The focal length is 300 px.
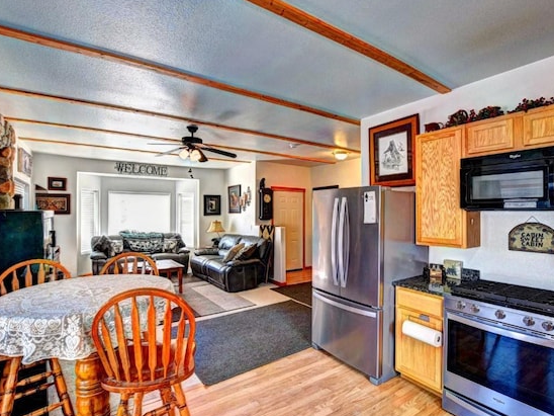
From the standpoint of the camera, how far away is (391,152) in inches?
128

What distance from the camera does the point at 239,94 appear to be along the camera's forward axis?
287 cm

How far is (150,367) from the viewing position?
1552 mm

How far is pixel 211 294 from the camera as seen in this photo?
5370 mm

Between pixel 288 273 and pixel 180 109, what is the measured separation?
479 centimetres

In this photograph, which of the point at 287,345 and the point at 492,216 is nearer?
the point at 492,216

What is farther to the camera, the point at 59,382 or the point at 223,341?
the point at 223,341

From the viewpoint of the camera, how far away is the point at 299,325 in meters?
3.89

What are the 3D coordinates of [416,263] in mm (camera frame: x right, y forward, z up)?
(1317, 2845, -525)

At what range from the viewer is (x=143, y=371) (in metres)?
1.62

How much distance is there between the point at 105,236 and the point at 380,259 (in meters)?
6.11

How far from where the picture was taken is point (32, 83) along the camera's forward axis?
267 cm

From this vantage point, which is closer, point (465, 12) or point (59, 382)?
point (465, 12)

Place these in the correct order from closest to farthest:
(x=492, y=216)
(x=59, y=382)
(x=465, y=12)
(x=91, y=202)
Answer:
1. (x=465, y=12)
2. (x=59, y=382)
3. (x=492, y=216)
4. (x=91, y=202)

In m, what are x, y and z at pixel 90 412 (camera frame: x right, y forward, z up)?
(-1.11, 1.85, -1.22)

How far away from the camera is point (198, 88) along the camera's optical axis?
109 inches

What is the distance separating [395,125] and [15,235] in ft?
11.9

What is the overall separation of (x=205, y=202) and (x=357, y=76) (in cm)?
592

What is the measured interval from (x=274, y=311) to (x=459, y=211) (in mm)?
2947

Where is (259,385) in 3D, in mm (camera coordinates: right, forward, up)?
(-146, 2579, -1495)

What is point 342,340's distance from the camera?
114 inches

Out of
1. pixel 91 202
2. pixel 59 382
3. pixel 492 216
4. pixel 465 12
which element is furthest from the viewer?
pixel 91 202

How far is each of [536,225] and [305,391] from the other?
7.17 feet
